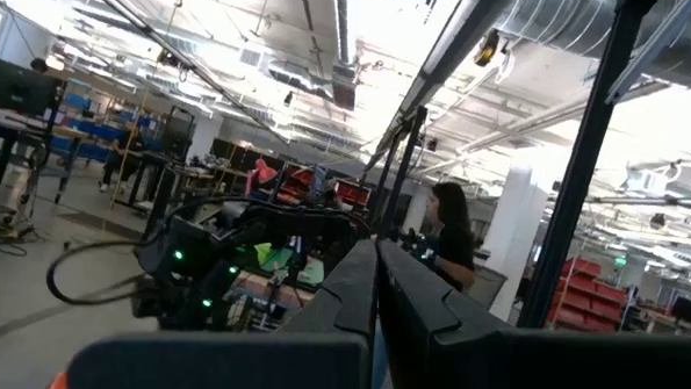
Which object lies further away from the lens, point <50, 51> or point <132, 282>?
Options: point <132, 282> | point <50, 51>
point <50, 51>

Depth of point <654, 265> from the viewer?
Options: 7.72m | 2.14m | 5.03m | 3.28m
5.03m

Q: distance between point <50, 51> and point <132, 282>?
Options: 3.78m | 13.91m | 7.25m
3.78m

Of point <566, 130> and point <460, 117>, which is a longer way from the camera?
Options: point <460, 117> | point <566, 130>
point <460, 117>

At what distance from the camera does point <682, 309> appear?
Options: 15.79m | 4.56m | 8.48m
4.56m

What's the straight distance from point <566, 130> over to point <682, 309>?
Options: 1.60m | 4.46m | 2.67m | 0.96m
2.67m

